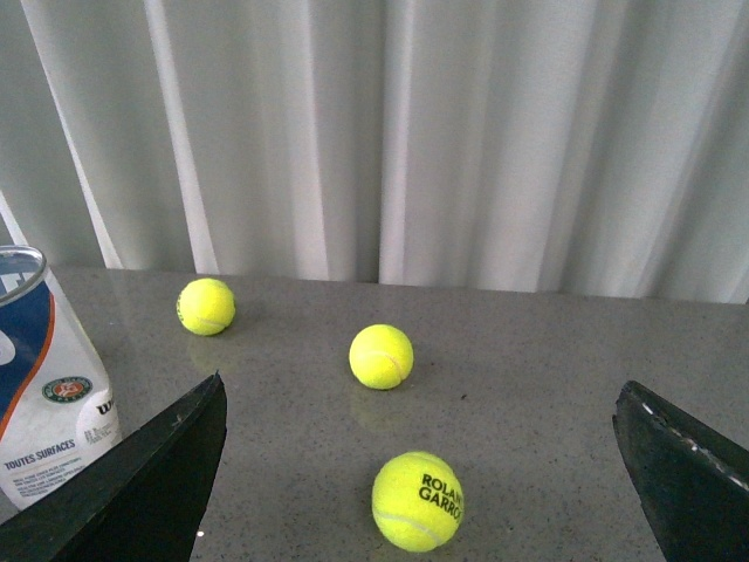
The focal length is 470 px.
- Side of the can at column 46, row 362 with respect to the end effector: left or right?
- Going by the photo, left.
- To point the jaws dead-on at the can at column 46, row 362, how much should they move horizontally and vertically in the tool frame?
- Move 19.8 cm left and 10.1 cm down.
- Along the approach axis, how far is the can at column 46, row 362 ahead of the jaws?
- 13.2 cm in the pointing direction.
